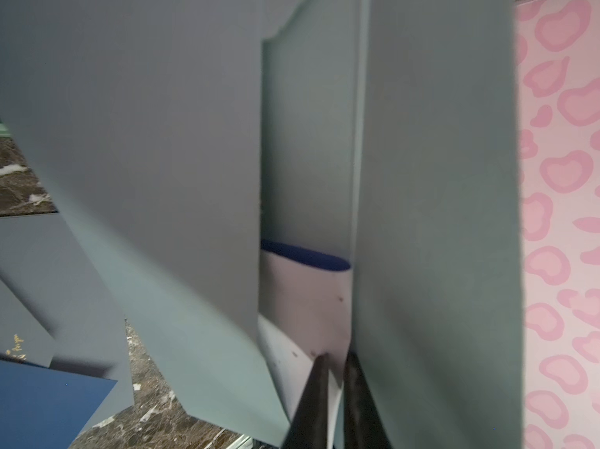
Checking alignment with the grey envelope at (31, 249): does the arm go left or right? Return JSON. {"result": "left"}
